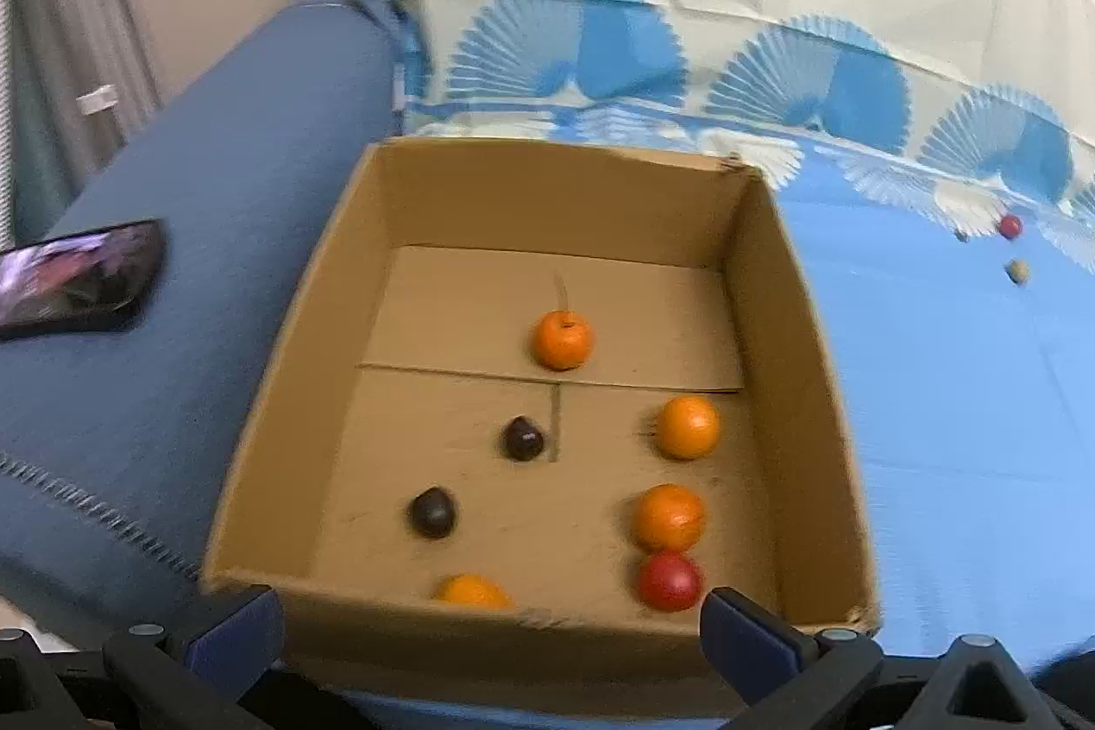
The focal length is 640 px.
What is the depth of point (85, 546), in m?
0.240
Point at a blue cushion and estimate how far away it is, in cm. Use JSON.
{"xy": [66, 465], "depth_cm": 24.7}
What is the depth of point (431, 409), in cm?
41.3
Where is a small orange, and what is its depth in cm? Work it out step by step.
Location: (670, 516)
Opposite edges: (667, 550), (672, 484)
Span in pixels = √((672 - 667)² + (550 - 484)²) = 66 px
Real span ≈ 3.6 cm
Distance = focal length × real span / span in pixels = 640 × 3.6 / 66 = 34.9 cm
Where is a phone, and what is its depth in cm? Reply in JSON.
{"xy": [75, 282], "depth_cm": 28.5}
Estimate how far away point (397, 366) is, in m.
0.434
